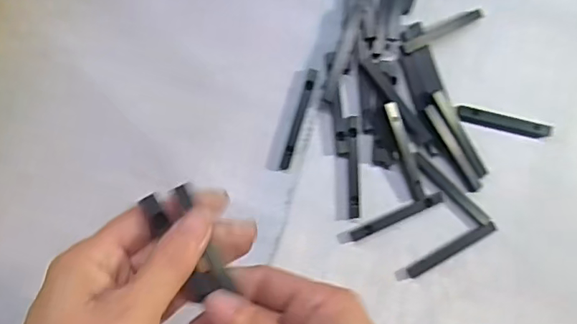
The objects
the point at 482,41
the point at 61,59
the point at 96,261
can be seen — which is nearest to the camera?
the point at 96,261

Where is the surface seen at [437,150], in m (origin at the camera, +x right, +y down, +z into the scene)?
(0.113, -0.008, 0.400)

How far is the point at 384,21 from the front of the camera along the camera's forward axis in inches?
15.54

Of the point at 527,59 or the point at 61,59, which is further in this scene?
the point at 527,59

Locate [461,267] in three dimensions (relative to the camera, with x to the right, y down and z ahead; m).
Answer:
(0.133, 0.081, 0.404)

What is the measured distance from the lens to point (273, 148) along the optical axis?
391 millimetres

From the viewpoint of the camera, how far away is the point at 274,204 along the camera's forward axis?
0.39 metres

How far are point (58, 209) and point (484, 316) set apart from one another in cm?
32.9

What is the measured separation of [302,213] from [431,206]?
0.10 metres

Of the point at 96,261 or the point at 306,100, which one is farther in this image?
the point at 306,100

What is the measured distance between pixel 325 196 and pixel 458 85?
0.14 m

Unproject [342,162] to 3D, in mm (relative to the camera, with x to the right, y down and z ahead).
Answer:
(41, 0, 397)

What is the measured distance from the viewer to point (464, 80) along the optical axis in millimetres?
412

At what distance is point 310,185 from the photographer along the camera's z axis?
395 mm

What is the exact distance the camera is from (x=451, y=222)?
15.82 inches

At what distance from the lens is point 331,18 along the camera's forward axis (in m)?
0.40

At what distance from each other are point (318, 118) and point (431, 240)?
0.416 feet

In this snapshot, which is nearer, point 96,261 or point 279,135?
point 96,261

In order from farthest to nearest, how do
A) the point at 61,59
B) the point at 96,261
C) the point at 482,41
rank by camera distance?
the point at 482,41 → the point at 61,59 → the point at 96,261

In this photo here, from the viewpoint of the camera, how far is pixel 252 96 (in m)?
0.39

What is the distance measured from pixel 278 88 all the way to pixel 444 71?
0.422ft

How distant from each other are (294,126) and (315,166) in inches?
1.34

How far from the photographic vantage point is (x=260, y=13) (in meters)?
0.40
